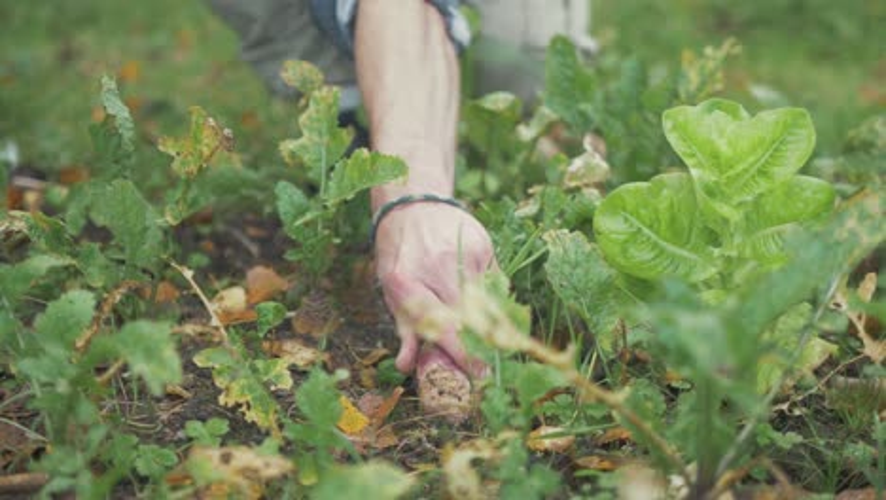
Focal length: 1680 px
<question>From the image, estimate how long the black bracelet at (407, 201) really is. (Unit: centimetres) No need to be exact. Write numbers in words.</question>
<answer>seven centimetres</answer>
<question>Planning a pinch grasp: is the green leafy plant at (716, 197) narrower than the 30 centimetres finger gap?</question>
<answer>yes</answer>
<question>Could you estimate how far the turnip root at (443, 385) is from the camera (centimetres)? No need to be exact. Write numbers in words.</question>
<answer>one hundred twenty-two centimetres</answer>
